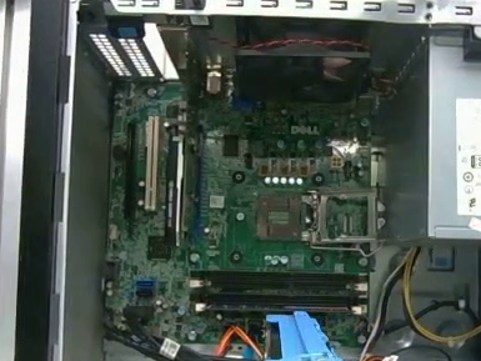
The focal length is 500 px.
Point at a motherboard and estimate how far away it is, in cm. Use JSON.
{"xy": [244, 201], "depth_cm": 46.3}
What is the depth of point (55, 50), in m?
0.308
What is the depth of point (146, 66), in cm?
43.3
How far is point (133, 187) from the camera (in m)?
0.456
